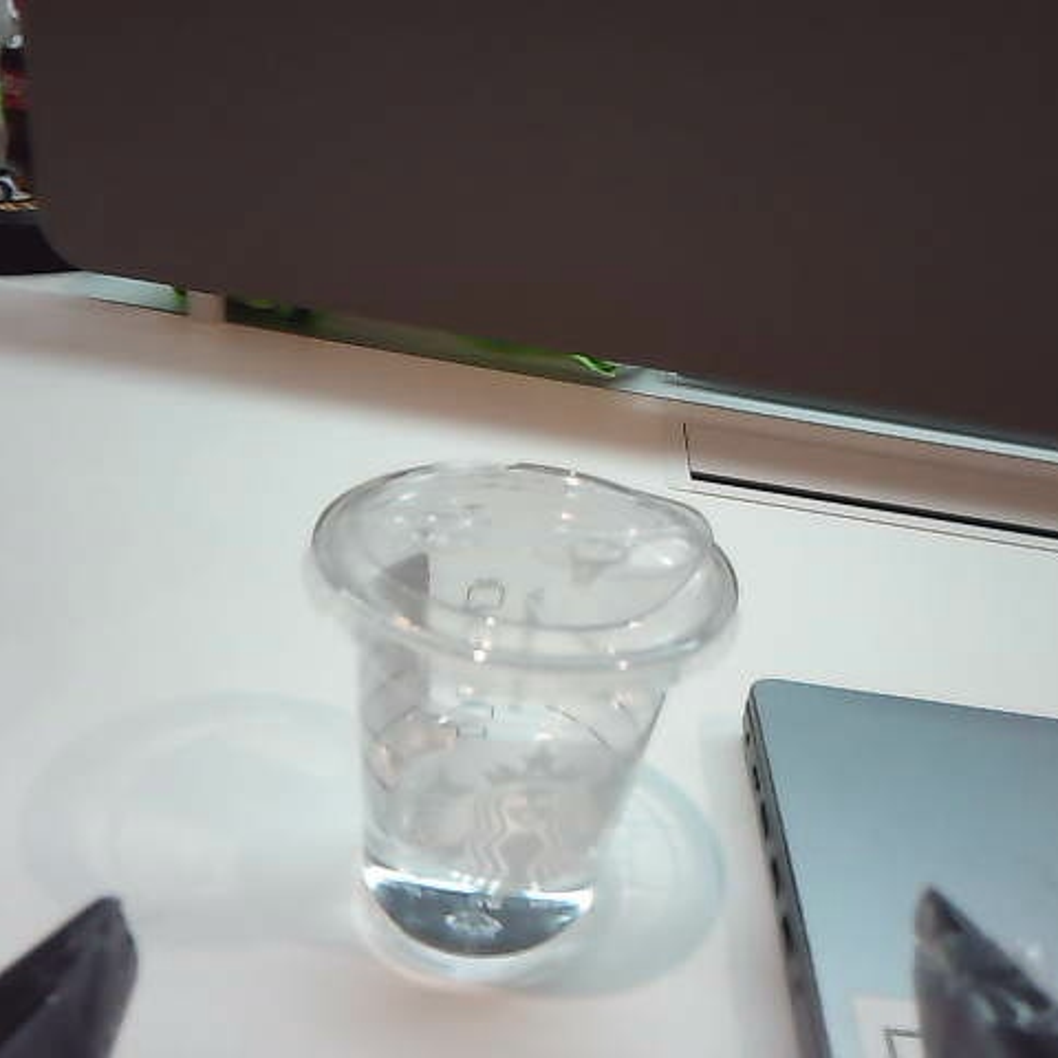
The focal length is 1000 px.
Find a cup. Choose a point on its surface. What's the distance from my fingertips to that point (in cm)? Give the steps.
Where the fingertips would meet: at (518, 933), depth ≈ 9.5 cm
Cup: at (516, 706), depth ≈ 20.1 cm
Forward = object depth - fingertip depth = 20.1 - 9.5 = 10.6 cm
Right of the fingertips ≈ -1.1 cm
Down from the fingertips ≈ -0.3 cm
Total distance = sqrt(forward^2 + right^2 + down^2) = sqrt(10.6^2 + (-1.1)^2 + (-0.3)^2) = 10.7 cm
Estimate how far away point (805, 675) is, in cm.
39.8
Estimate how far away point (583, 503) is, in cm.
23.9
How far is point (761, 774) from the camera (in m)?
0.308
